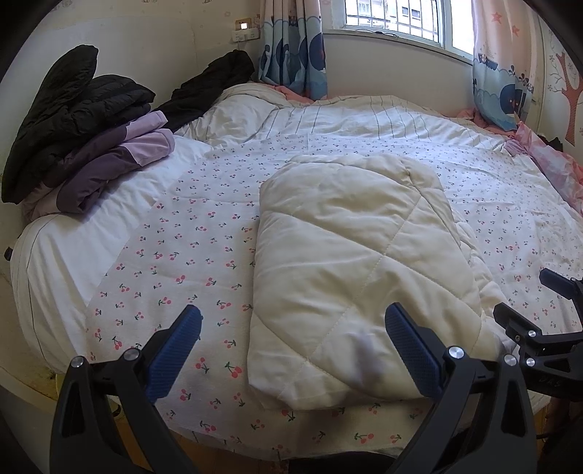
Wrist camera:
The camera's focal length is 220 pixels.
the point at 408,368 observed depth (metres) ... 0.08
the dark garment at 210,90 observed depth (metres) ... 0.71
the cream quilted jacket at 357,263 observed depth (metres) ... 0.16
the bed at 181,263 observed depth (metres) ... 0.30
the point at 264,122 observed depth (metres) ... 0.75
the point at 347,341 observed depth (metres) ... 0.13
